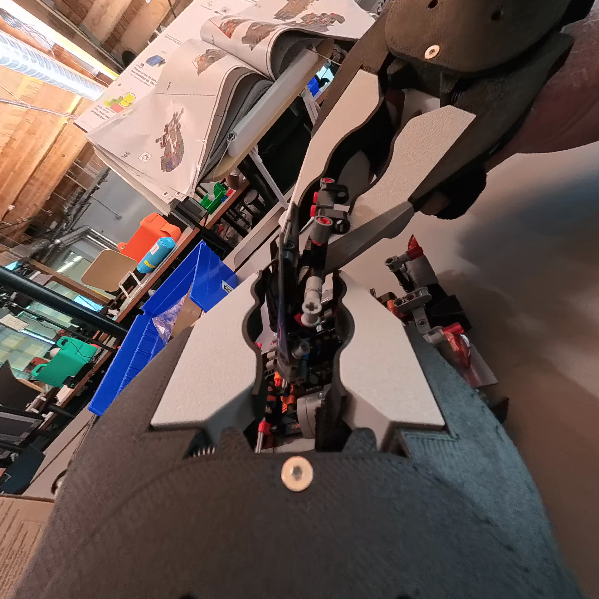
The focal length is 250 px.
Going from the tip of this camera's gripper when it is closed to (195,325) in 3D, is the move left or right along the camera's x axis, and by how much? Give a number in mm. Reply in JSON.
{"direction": "left", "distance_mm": 39}

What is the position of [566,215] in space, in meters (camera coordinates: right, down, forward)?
(0.174, -0.055, 0.164)

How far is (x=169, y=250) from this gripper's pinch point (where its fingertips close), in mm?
2131

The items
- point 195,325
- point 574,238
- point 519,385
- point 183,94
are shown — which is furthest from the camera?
point 183,94

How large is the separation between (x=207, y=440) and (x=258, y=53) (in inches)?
18.99

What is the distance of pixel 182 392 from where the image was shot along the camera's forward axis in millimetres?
69

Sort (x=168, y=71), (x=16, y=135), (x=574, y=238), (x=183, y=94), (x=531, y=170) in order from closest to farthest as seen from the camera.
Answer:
(x=574, y=238) → (x=531, y=170) → (x=183, y=94) → (x=168, y=71) → (x=16, y=135)

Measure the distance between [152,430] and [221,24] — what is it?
1.896 feet

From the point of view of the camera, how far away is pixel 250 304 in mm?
104

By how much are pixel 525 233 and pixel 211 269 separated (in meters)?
0.414

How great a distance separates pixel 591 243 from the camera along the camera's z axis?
5.76 inches

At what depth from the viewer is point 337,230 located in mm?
122

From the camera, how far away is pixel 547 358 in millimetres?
130

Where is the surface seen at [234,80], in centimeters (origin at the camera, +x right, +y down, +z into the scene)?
(-8.6, -29.0, 33.1)

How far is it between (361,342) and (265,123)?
1.380 feet

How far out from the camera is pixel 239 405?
0.222ft

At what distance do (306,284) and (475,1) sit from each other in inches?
5.36

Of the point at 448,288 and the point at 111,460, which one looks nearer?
the point at 111,460

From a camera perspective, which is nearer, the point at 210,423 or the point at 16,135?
the point at 210,423

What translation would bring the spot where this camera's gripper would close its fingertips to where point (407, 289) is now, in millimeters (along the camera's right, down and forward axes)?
(73, 9, 18)

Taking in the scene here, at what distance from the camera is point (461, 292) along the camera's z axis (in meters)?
0.183

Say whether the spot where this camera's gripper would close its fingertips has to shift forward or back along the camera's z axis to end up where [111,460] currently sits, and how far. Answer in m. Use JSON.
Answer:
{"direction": "back", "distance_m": 0.097}

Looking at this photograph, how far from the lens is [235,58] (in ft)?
1.209

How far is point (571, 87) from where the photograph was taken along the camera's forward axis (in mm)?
111

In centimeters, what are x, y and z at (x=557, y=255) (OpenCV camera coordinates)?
(15.8, -2.7, 15.4)

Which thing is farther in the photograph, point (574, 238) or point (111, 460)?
point (574, 238)
